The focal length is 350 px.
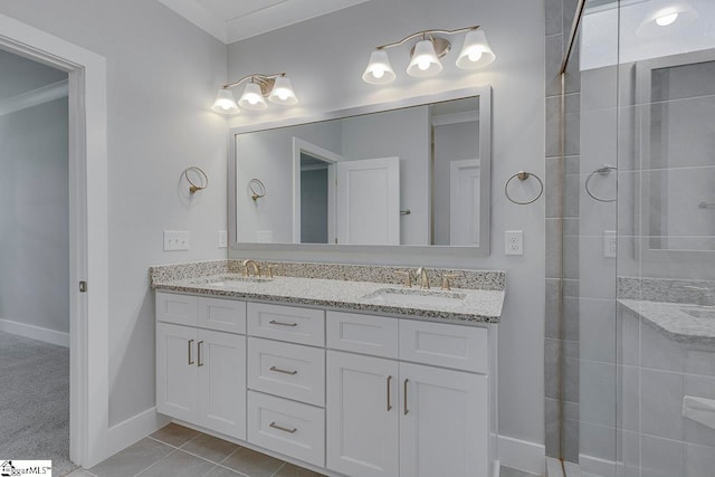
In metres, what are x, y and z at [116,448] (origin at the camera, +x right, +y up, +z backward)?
(-1.25, -1.09, -1.84)

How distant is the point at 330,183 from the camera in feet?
7.23

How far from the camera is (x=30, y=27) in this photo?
1.51 meters

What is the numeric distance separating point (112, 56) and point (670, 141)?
234cm

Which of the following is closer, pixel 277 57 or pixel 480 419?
pixel 480 419

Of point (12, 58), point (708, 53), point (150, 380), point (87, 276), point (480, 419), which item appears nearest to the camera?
point (708, 53)

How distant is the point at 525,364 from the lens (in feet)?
5.71

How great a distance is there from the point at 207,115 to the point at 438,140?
1545mm

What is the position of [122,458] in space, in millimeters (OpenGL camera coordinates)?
(-1194, -1118, -1794)

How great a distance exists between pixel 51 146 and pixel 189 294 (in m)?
2.68

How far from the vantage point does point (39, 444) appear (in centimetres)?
186

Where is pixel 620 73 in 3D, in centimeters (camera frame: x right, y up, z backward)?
(76, 47, -101)

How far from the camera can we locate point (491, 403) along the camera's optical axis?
132cm

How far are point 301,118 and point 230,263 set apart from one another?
1.11 meters

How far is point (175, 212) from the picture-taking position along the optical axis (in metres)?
2.15

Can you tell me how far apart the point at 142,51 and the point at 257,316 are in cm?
161

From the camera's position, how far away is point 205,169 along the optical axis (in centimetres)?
235

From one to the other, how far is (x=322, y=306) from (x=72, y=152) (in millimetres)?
1470

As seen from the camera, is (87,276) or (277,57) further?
(277,57)

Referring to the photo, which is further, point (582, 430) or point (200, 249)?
point (200, 249)

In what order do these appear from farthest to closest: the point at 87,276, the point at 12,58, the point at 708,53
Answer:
the point at 12,58, the point at 87,276, the point at 708,53

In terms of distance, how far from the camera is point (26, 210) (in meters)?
3.56

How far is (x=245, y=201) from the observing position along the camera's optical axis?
2484 mm
